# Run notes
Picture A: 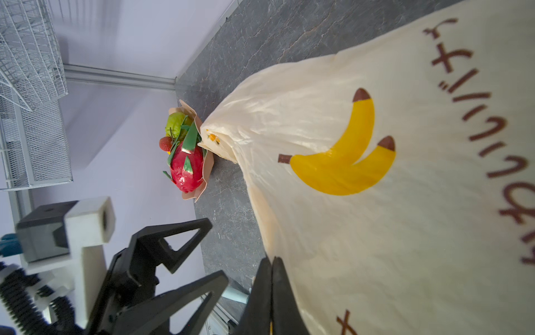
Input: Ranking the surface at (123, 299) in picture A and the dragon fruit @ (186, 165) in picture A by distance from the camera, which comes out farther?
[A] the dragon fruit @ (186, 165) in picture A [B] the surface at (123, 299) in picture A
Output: A
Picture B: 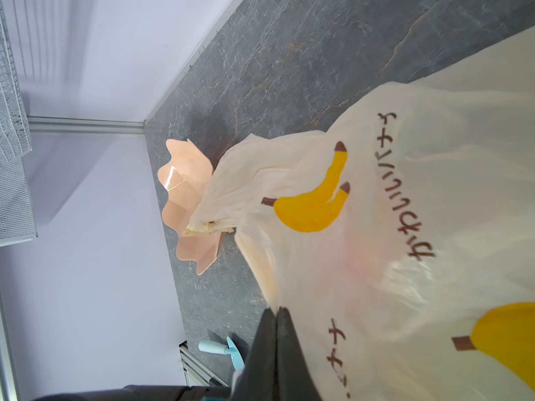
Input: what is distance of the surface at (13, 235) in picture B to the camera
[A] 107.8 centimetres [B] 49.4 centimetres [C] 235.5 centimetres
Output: B
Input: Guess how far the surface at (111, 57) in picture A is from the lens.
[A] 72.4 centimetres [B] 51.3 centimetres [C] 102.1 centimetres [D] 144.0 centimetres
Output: B
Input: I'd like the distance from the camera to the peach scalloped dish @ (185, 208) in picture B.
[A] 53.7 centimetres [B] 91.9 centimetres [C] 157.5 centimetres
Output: A
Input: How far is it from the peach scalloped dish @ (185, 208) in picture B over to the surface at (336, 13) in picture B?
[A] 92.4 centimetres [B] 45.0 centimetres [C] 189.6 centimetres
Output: B
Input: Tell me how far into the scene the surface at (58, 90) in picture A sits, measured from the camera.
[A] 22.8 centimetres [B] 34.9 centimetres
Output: B
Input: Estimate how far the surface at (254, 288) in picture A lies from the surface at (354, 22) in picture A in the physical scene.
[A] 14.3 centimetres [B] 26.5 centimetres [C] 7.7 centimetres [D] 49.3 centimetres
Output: B
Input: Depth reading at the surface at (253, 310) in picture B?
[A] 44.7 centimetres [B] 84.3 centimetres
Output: A
